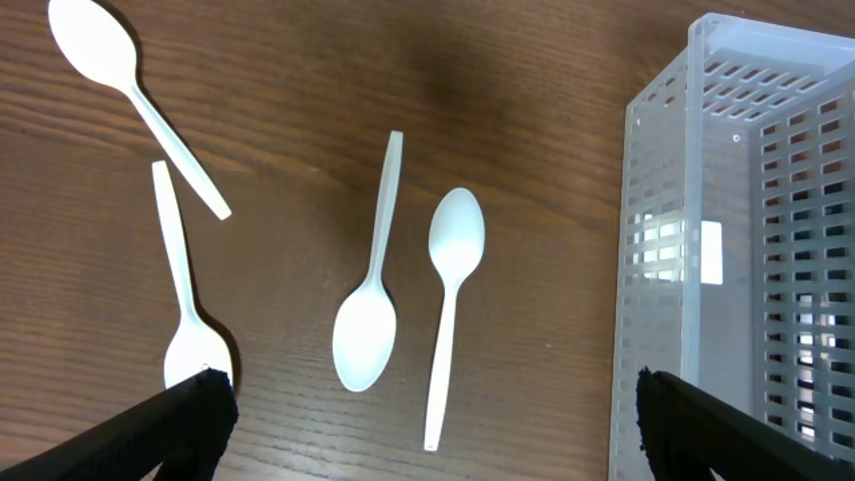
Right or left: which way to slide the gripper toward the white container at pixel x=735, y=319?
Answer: right
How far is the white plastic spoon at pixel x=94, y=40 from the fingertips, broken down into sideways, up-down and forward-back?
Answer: left by 21.5 cm; up by 6.7 cm; forward by 23.2 cm
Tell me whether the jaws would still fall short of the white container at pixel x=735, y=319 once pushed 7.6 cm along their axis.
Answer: yes
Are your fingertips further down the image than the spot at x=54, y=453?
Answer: no
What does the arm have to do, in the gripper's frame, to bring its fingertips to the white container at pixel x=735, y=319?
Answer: right by 21.8 cm; down by 11.4 cm; forward by 18.2 cm
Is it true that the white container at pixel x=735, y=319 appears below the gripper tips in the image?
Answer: no
